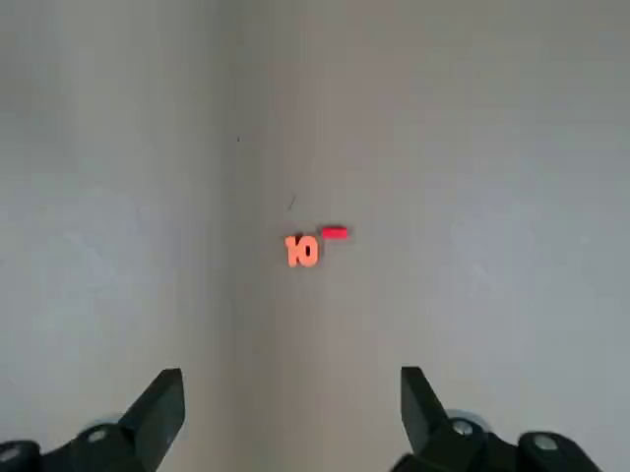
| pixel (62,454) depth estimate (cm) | 9.7 |
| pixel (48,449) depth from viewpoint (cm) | 55.1 |
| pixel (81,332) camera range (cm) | 51.0 |
